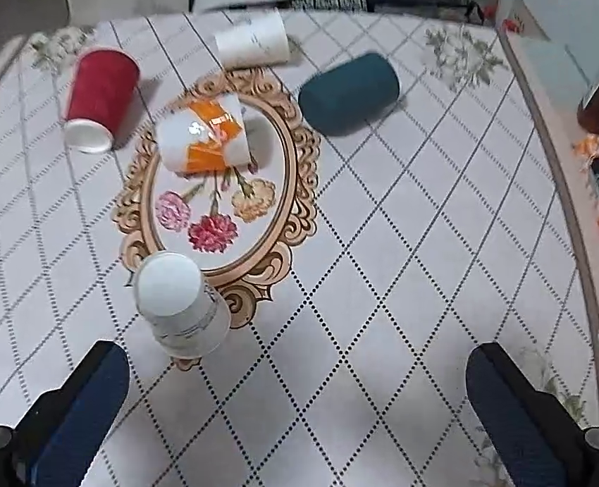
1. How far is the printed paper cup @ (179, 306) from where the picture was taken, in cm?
30.3 centimeters
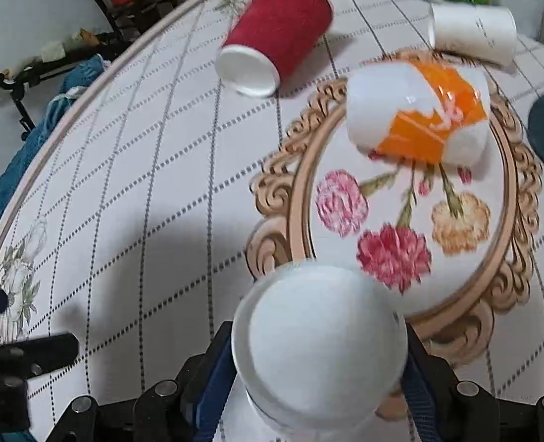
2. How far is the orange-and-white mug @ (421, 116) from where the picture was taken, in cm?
14.8 centimeters
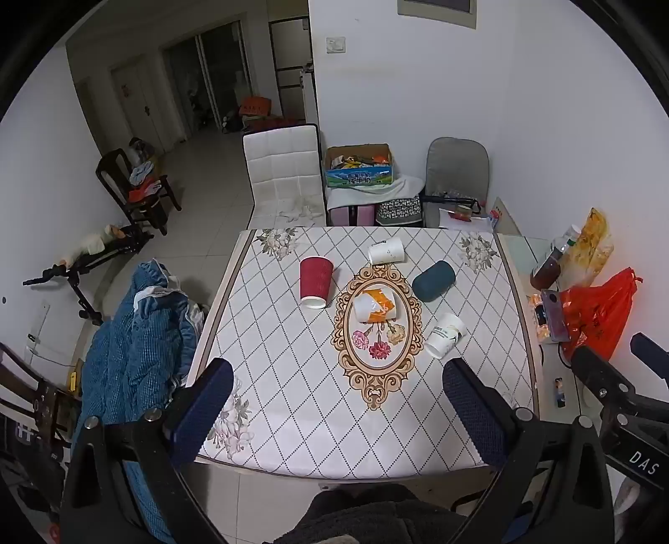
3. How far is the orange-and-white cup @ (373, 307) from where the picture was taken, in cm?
55.1 centimeters
